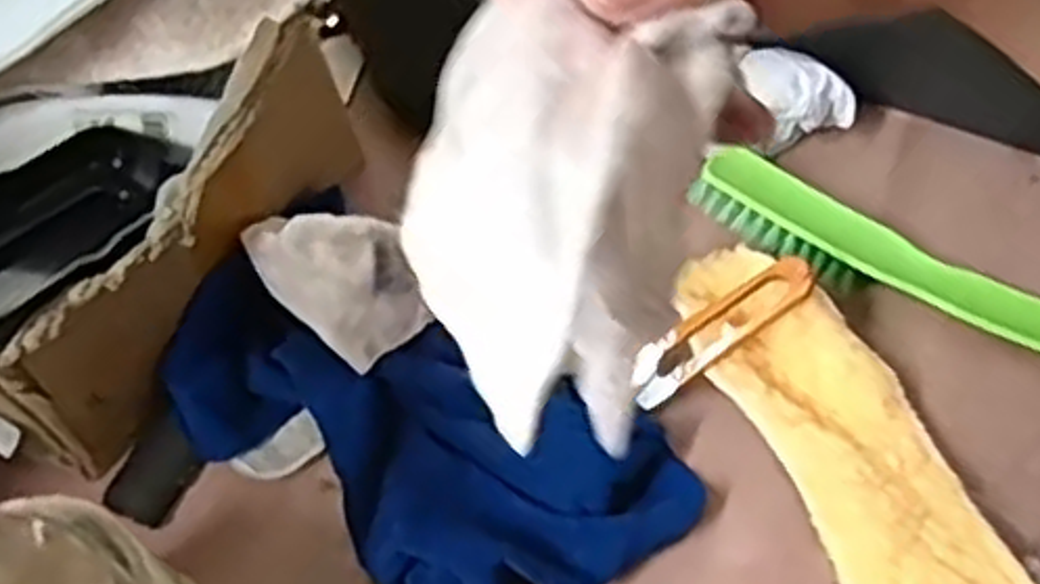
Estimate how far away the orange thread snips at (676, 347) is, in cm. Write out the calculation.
Edge pixels: (636, 395), (809, 264)
True size ≈ 8.8 cm
Size in pixels = √((809 − 636)² + (395 − 264)²) = 217 px
Focal length ≈ 1230 px
Depth = focal length × true size / size in pixels = 1230 × 8.8 / 217 = 49.9 cm
